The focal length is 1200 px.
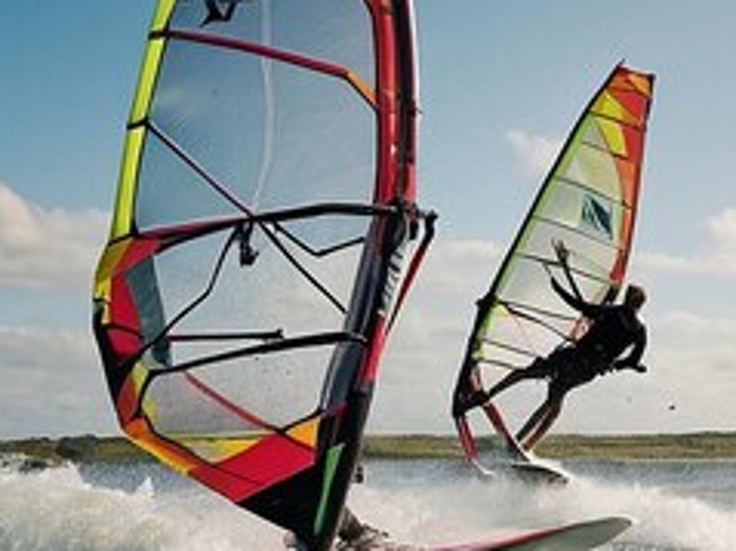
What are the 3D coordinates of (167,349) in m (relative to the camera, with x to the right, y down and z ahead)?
(-1.20, 0.45, 7.25)

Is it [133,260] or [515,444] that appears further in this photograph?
[515,444]

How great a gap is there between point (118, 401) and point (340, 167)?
1968mm

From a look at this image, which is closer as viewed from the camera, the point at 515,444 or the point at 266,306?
the point at 266,306

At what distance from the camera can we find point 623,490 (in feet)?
52.3

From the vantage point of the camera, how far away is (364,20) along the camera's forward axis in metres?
7.38

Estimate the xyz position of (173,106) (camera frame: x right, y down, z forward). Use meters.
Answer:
(-1.15, -1.00, 7.28)

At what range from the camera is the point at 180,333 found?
722 centimetres

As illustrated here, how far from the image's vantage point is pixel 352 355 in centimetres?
702

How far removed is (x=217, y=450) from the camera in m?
7.32

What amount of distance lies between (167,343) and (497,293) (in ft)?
29.2

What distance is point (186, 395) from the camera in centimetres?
731

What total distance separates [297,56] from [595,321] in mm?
7142

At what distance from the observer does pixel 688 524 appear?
43.3ft

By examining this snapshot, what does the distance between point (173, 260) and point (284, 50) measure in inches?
55.7

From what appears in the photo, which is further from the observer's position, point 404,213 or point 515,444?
point 515,444

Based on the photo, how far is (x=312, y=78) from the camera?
7308 millimetres

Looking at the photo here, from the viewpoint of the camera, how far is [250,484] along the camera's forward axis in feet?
23.7

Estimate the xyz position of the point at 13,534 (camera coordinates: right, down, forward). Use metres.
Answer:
(-2.63, 1.93, 8.93)

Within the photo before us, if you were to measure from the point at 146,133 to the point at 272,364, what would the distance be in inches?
61.7

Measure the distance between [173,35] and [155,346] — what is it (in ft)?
6.08
